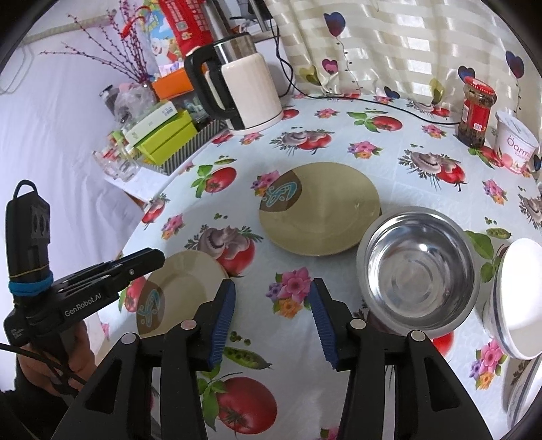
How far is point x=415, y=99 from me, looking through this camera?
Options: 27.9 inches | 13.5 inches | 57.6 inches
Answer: 13.5 inches
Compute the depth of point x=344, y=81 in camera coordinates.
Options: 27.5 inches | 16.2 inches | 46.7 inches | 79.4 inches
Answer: 16.2 inches
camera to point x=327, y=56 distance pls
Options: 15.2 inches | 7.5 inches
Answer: 15.2 inches
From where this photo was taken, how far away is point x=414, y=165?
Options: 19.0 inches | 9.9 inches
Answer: 9.9 inches
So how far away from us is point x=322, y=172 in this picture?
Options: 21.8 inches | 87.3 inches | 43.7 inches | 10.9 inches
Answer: 10.9 inches
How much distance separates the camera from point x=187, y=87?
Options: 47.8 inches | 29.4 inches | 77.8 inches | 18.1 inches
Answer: 18.1 inches
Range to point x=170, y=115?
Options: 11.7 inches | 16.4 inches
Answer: 16.4 inches
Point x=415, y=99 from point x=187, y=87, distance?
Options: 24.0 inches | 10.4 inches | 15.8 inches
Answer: 24.0 inches
